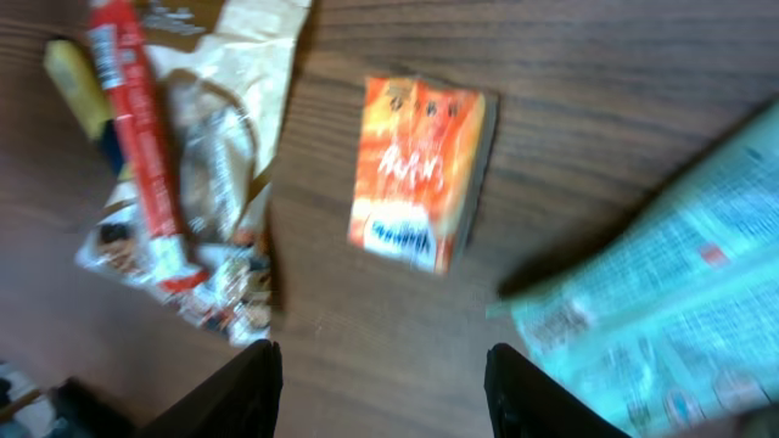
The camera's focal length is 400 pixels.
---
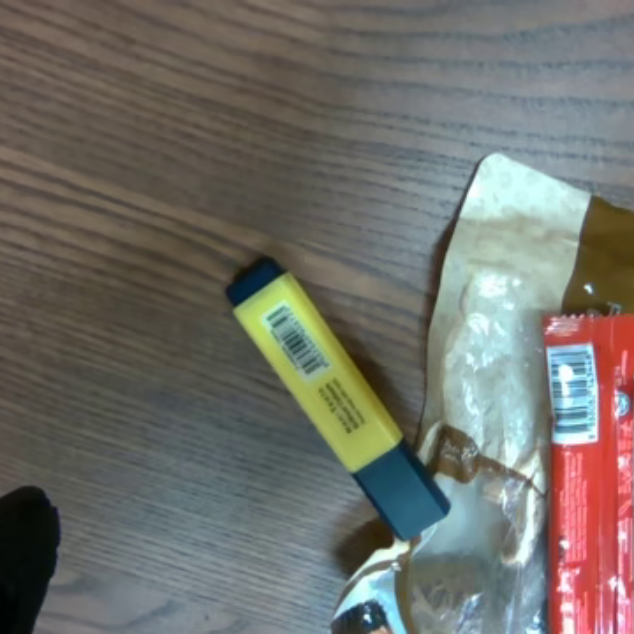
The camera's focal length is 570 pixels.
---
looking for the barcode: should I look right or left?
right
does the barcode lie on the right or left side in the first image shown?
left
